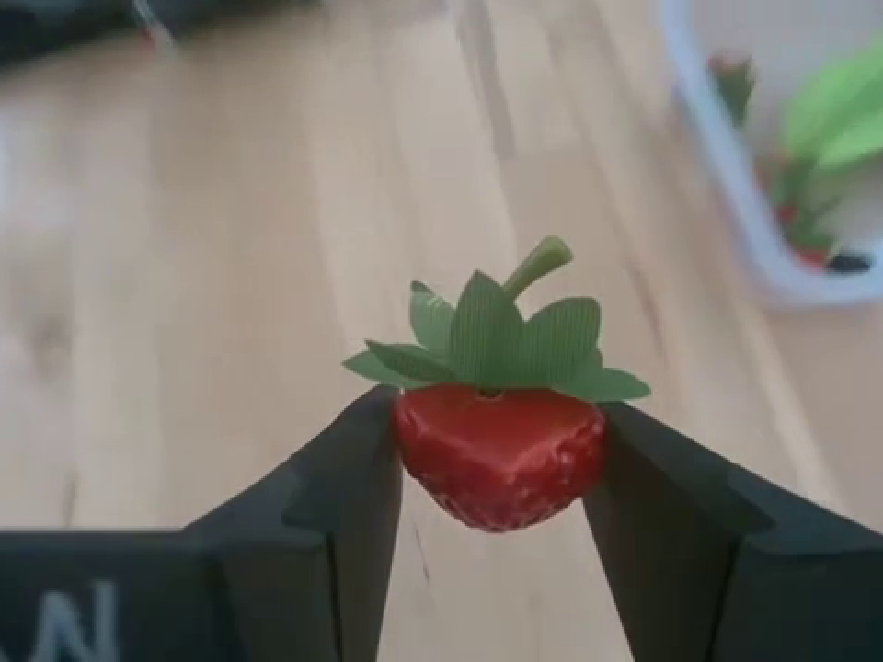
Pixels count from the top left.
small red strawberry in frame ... true
